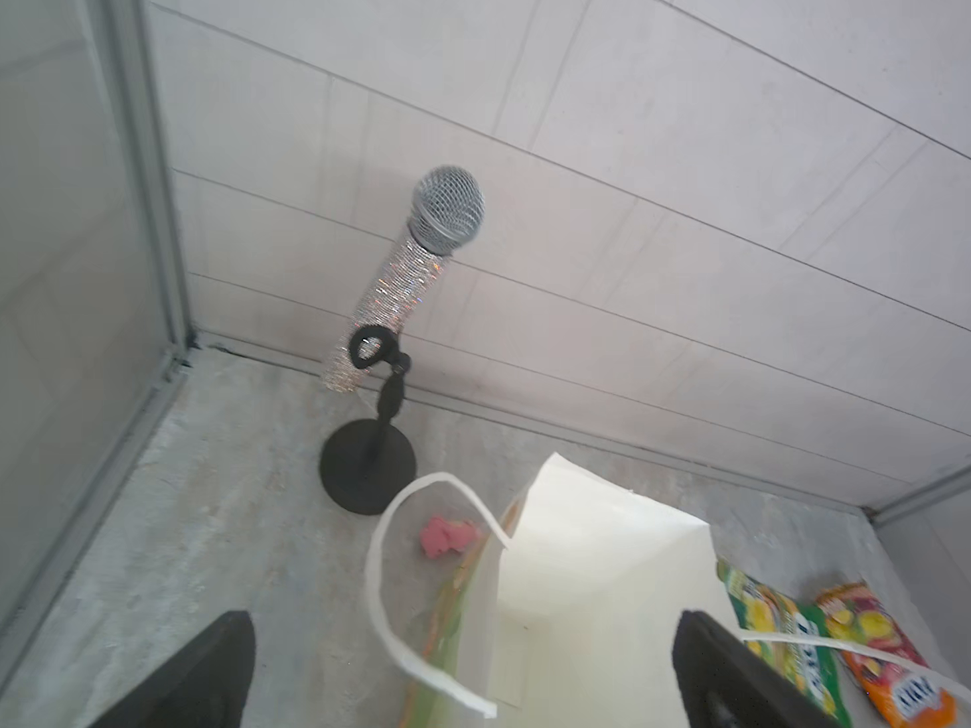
For the next grasp on the black stand at (368, 453), shift left or shift right? -> left
Is the small pink toy on the gripper's right or left side? -> left
Suppose you drive the end effector forward by 20 cm. Would you still come up short of the black stand at (368, 453)? Write 1 for yes and 0 for no. -> 1
